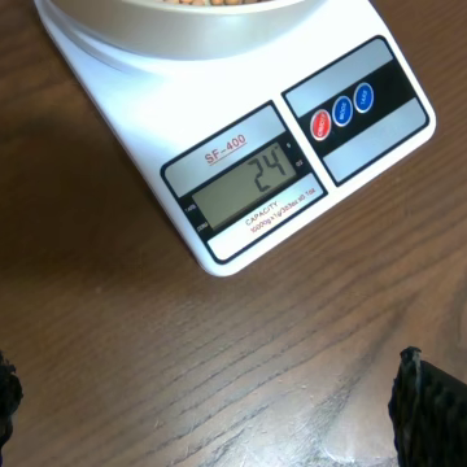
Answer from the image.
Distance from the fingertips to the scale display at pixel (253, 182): 12.8 centimetres.
